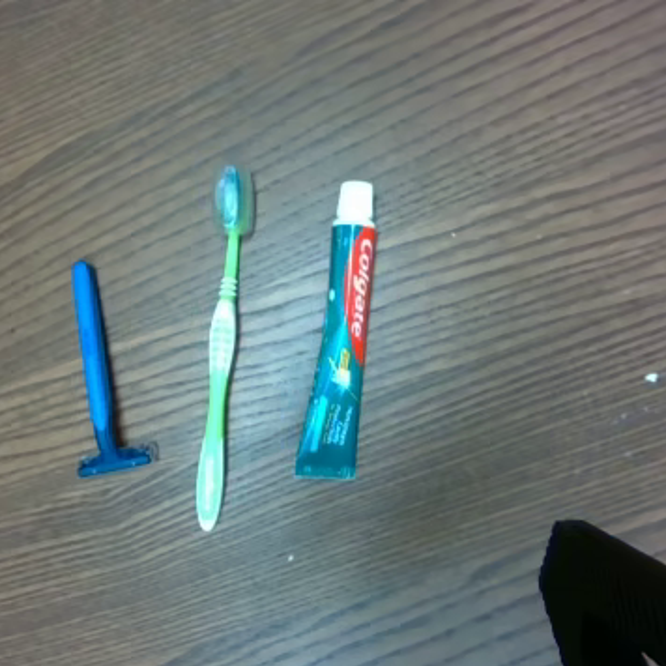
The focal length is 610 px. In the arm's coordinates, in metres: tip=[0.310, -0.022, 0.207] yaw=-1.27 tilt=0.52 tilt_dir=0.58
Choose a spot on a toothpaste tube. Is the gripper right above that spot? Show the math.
Toothpaste tube: at (328, 449)
Spot straight below the gripper: (312, 436)
Gap right in the picture ≈ 0.006 m
Gap up in the picture ≈ -0.006 m
Picture right, in the arm's axes = (cos(yaw), sin(yaw)) = (cos(-1.27), sin(-1.27)) = (0.296, -0.955)
Picture up, in the arm's axes = (-sin(yaw), cos(yaw)) = (0.955, 0.296)
Move = gap right * picture right + gap up * picture up = 0.006 * (0.296, -0.955) + (-0.006) * (0.955, 0.296) = (-0.004, -0.008) m
New position = tip + move = (0.310, -0.022) + (-0.004, -0.008) = (0.306, -0.030) m
Length of the move = sqrt((-0.004)^2 + (-0.008)^2) = 0.009 m
Lined up (within 0.02 m)? 0.009 < 0.02, so yes
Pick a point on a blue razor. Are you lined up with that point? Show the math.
Blue razor: at (115, 457)
Spot straight below the gripper: (312, 436)
Gap right in the picture ≈ -0.104 m
Gap up in the picture ≈ -0.014 m
Picture right, in the arm's axes = (cos(yaw), sin(yaw)) = (cos(-1.27), sin(-1.27)) = (0.296, -0.955)
Picture up, in the arm's axes = (-sin(yaw), cos(yaw)) = (0.955, 0.296)
Move = gap right * picture right + gap up * picture up = -0.104 * (0.296, -0.955) + (-0.014) * (0.955, 0.296) = (-0.044, 0.095) m
New position = tip + move = (0.310, -0.022) + (-0.044, 0.095) = (0.266, 0.073) m
Length of the move = sqrt((-0.044)^2 + 0.095^2) = 0.105 m
Lined up (within 0.02 m)? 0.105 >= 0.02, so no
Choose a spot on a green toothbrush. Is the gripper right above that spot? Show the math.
Green toothbrush: at (236, 188)
Spot straight below the gripper: (312, 436)
Gap right in the picture ≈ -0.039 m
Gap up in the picture ≈ 0.125 m
Picture right, in the arm's axes = (cos(yaw), sin(yaw)) = (cos(-1.27), sin(-1.27)) = (0.296, -0.955)
Picture up, in the arm's axes = (-sin(yaw), cos(yaw)) = (0.955, 0.296)
Move = gap right * picture right + gap up * picture up = -0.039 * (0.296, -0.955) + 0.125 * (0.955, 0.296) = (0.108, 0.074) m
New position = tip + move = (0.310, -0.022) + (0.108, 0.074) = (0.418, 0.052) m
Length of the move = sqrt(0.108^2 + 0.074^2) = 0.131 m
Lined up (within 0.02 m)? 0.131 >= 0.02, so no
